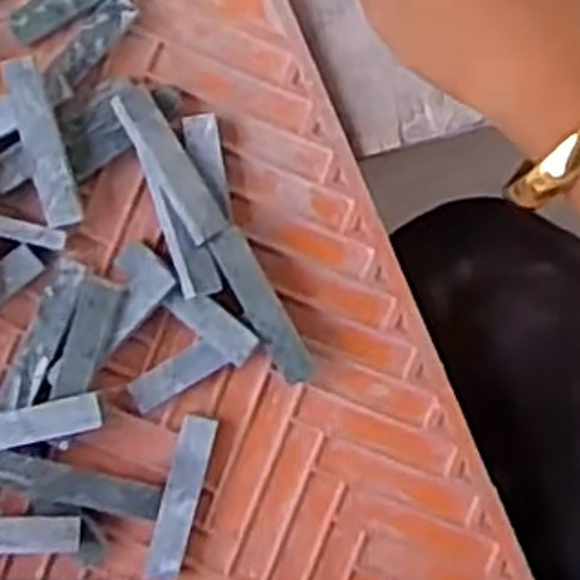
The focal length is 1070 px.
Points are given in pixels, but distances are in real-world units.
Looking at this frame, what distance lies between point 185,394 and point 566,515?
16.3cm

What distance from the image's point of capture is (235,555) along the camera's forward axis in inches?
16.77

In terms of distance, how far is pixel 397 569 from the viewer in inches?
16.70

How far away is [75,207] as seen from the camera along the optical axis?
410mm

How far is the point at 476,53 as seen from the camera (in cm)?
33.8

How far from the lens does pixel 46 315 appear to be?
418mm

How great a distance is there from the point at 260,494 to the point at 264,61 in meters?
0.17

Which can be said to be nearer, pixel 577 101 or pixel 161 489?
pixel 577 101

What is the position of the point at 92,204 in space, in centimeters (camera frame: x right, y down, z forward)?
(-7.6, -3.4, 42.2)

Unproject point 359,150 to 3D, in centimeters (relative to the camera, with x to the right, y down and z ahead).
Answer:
(2.7, -5.5, 42.1)

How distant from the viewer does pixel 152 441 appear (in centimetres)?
42.3

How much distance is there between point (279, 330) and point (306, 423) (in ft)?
0.13

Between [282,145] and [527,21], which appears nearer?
[527,21]

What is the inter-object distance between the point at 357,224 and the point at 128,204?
8.9 centimetres

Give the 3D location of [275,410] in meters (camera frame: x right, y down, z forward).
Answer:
(-0.005, 0.046, 0.425)

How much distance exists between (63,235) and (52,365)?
1.92 inches

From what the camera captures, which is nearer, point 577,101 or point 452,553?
point 577,101

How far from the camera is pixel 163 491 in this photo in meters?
0.42

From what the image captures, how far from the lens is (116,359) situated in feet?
1.38

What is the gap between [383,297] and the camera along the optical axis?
0.42 m

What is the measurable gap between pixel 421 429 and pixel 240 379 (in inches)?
2.87
